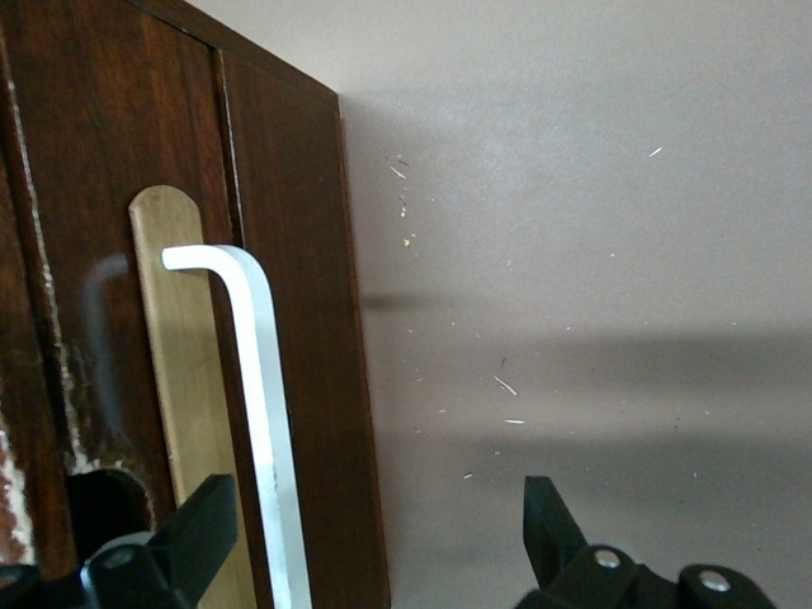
(1) What's the distance to the handle from the camera position (mm)?
Solution: 163 mm
(2) How far am I from the brass plate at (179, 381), measured at the fingertips (mm)?
Solution: 77 mm
(3) which way to nudge the arm for the handle, left or right
Solution: Left
(4) Homework: given the wrist camera view, must the robot's hand move up or down to point directly at the handle?
Solution: Up
